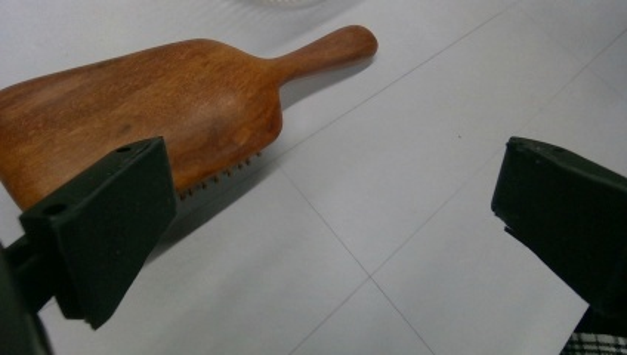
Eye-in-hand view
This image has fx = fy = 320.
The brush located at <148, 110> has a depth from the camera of 0.150m.
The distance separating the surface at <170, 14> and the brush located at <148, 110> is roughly 0.125m.
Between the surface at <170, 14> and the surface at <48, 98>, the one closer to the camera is the surface at <48, 98>.
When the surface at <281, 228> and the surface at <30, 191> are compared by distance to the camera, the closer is the surface at <30, 191>.
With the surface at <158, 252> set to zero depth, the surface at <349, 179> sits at 0.039m.
